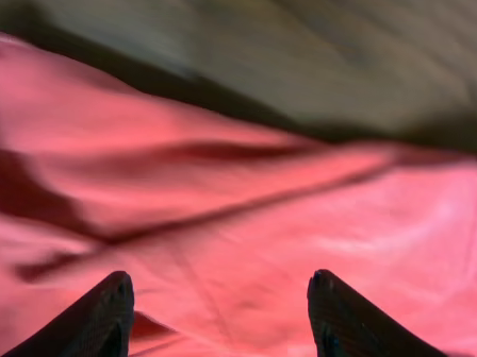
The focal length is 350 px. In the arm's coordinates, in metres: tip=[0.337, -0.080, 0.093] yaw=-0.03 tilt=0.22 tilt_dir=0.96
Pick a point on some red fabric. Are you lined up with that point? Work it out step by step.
Red fabric: pixel (85, 180)
Going straight down, the gripper lands at: (199, 184)
Gap right in the picture ≈ -0.057 m
Gap up in the picture ≈ 0.003 m
Picture right, in the arm's axes = (cos(yaw), sin(yaw)) = (cos(-0.03), sin(-0.03)) = (1.000, -0.030)
Picture up, in the arm's axes = (-sin(yaw), cos(yaw)) = (0.030, 1.000)
Move = gap right * picture right + gap up * picture up = -0.057 * (1.000, -0.030) + 0.003 * (0.030, 1.000) = (-0.057, 0.005) m
Target = tip + move = (0.337, -0.080) + (-0.057, 0.005) = (0.280, -0.075) m
Length of the move = sqrt((-0.057)^2 + 0.005^2) = 0.057 m
Lined up (within 0.02 m)? 0.057 >= 0.02, so no
